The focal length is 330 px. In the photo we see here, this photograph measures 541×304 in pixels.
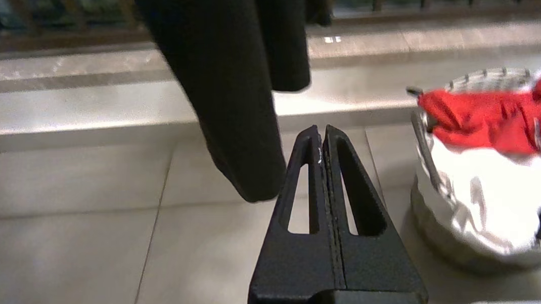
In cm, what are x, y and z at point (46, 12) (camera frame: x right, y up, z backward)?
(-57.7, 36.1, -89.7)

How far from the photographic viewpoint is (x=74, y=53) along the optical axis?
0.894m

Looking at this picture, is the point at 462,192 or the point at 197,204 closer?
the point at 462,192

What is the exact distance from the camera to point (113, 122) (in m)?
0.994

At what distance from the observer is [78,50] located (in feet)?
2.927

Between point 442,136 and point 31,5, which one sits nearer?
point 442,136

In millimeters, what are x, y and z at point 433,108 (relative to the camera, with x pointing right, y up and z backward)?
(286, 76, -572)

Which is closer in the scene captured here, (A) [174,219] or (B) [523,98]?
(B) [523,98]

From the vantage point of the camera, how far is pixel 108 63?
0.857 metres

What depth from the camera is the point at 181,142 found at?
3.353ft

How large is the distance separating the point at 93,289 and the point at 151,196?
0.248 m

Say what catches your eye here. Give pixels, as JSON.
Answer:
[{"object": "hanging black garment", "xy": [230, 65]}]

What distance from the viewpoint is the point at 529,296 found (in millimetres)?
656

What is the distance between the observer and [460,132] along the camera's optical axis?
53.4cm

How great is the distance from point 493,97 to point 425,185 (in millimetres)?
192

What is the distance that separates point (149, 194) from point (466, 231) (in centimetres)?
75.3

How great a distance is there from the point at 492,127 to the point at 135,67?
778mm

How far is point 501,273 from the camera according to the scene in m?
0.623
